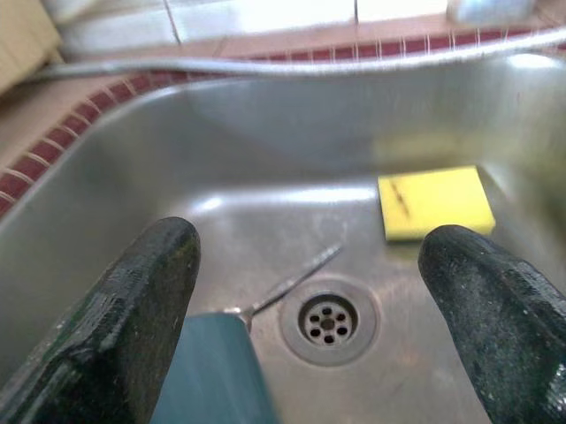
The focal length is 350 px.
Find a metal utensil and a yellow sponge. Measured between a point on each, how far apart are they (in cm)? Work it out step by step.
Metal utensil: at (325, 256), depth ≈ 34.8 cm
Yellow sponge: at (419, 200), depth ≈ 33.7 cm
Gap across the image ≈ 10.5 cm
Depth gap = 34.8 - 33.7 = 1.1 cm
Total distance = sqrt(gap across the image^2 + depth gap^2) = sqrt(10.5^2 + 1.1^2) = 10.6 cm
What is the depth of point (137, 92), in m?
0.327
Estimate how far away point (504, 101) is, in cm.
29.4
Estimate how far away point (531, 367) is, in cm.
6.2
